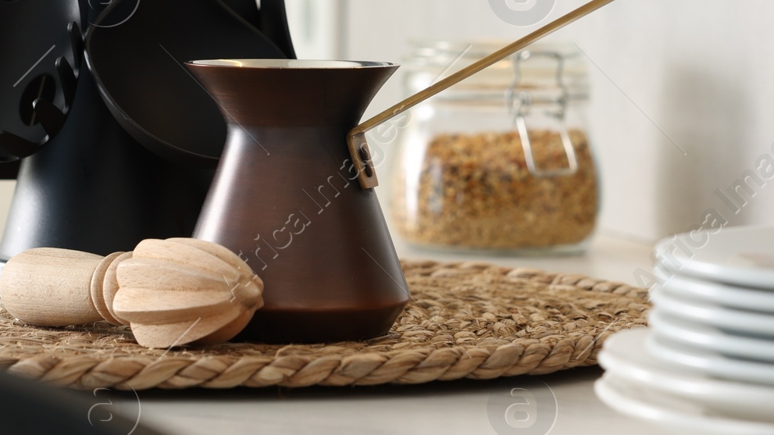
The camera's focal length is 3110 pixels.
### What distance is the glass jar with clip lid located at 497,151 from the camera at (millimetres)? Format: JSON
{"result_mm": 1489}

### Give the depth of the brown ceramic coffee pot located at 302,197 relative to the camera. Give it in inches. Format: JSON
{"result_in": 44.7}

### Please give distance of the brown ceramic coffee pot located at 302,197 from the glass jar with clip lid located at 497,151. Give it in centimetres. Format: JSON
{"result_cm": 36.6}

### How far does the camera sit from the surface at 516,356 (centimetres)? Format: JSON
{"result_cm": 112.2}

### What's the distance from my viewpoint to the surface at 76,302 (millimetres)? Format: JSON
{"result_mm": 1147}

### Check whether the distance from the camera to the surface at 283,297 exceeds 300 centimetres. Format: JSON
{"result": false}

